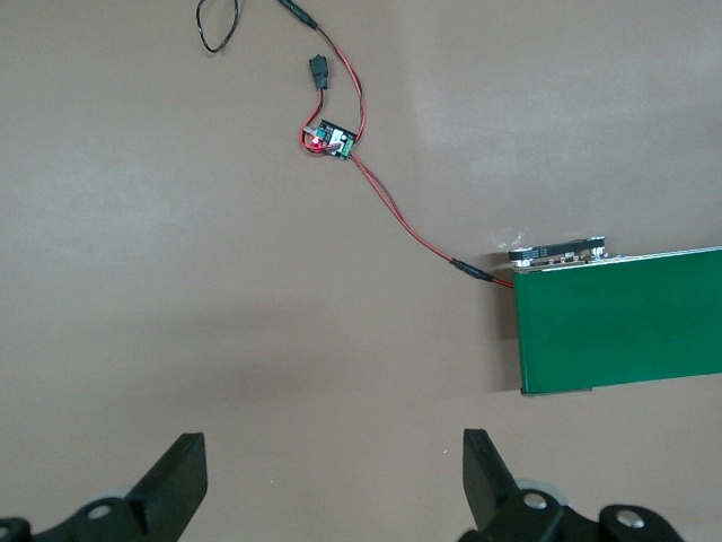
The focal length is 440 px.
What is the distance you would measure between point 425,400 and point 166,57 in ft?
1.848

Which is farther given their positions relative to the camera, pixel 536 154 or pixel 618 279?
pixel 536 154

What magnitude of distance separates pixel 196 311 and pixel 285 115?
0.286 m

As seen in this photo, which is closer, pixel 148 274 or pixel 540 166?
pixel 540 166

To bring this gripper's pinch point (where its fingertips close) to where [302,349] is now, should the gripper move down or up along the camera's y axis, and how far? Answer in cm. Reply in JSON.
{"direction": "down", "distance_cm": 3.8}

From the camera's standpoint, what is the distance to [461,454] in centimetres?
61.1

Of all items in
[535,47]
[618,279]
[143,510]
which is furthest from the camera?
[535,47]

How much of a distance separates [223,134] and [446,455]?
528 mm

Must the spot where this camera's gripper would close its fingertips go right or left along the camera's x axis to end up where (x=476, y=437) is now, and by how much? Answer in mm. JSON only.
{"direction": "right", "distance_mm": 47}

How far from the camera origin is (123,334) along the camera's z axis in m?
0.603

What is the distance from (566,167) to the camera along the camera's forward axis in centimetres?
55.4

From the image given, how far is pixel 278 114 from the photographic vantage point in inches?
21.93

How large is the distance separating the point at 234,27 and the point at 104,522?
1.920ft

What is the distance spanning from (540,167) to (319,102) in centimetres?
29.3

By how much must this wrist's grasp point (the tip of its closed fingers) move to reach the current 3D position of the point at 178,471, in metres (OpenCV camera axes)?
(-0.045, -0.004, -0.036)

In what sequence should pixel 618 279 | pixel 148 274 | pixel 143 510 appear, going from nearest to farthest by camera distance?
1. pixel 143 510
2. pixel 618 279
3. pixel 148 274

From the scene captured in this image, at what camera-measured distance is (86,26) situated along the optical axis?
1.797ft

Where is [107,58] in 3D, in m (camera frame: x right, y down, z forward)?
(-0.328, -0.278, 0.553)

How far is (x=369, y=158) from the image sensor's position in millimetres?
561

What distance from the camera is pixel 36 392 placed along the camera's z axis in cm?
61.8

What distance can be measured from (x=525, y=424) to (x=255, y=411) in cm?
37.6

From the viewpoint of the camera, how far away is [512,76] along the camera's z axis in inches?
21.28

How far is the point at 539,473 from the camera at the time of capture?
0.611m

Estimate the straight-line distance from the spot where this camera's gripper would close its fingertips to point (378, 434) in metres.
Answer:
0.475

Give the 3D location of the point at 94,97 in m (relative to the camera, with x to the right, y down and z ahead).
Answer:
(-0.350, -0.230, 0.560)

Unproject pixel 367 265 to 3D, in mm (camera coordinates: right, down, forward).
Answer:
(3, -13, 580)

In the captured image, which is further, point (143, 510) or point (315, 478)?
point (315, 478)
